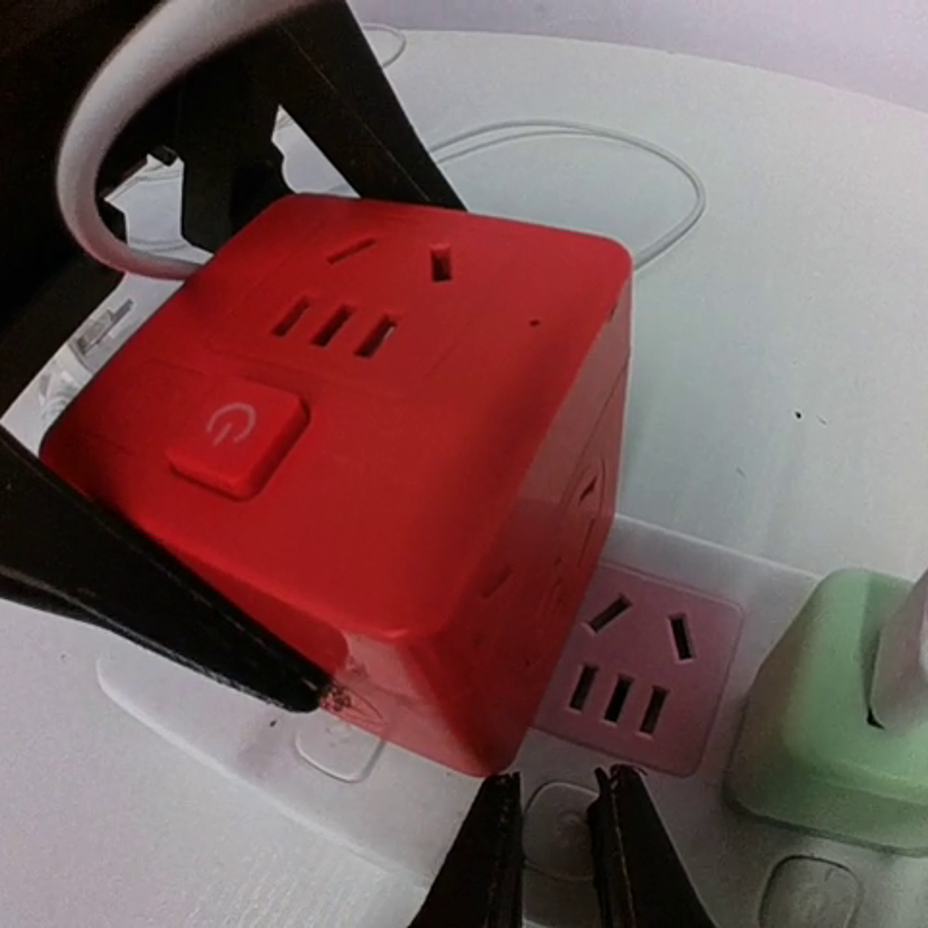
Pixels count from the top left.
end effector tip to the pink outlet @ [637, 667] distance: 27 millimeters
